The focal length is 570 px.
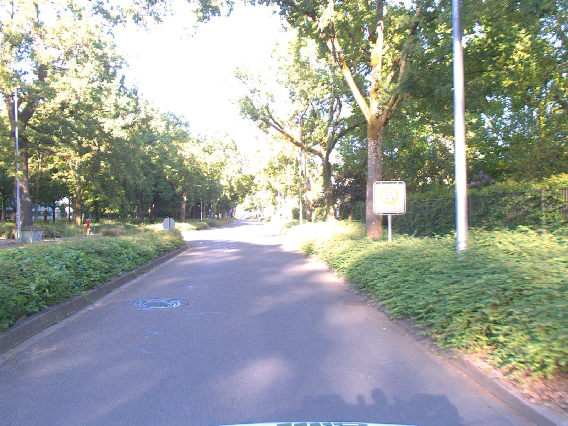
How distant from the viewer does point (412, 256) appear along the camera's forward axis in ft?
29.3

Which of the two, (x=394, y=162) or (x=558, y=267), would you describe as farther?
(x=394, y=162)

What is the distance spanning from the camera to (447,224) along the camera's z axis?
2245 centimetres

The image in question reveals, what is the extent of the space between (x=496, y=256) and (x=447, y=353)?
1334 mm

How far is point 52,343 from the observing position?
6.95m

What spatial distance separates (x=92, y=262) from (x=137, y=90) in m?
33.1

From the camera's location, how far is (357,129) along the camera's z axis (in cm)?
2669

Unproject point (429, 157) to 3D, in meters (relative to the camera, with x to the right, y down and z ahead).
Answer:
(8.13, -2.98, 31.90)

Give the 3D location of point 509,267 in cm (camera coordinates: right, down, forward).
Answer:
(239, 55, 604)

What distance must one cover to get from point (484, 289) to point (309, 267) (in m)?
11.3

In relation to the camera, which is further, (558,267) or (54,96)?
(54,96)

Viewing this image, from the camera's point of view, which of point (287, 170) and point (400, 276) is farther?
point (287, 170)

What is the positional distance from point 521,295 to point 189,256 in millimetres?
17181

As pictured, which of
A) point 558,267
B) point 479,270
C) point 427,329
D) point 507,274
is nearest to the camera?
point 558,267

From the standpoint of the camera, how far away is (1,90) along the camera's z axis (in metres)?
32.7

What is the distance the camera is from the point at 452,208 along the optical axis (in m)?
22.0

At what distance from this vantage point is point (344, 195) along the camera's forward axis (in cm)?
4753

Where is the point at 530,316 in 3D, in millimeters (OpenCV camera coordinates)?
(2212, 885, 5119)

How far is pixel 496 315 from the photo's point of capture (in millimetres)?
5709

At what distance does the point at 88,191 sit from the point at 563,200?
46946mm

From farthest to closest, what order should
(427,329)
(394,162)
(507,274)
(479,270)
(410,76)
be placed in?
(394,162), (410,76), (427,329), (479,270), (507,274)

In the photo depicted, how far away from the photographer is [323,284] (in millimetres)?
12879

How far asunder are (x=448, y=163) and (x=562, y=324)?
28.9 metres
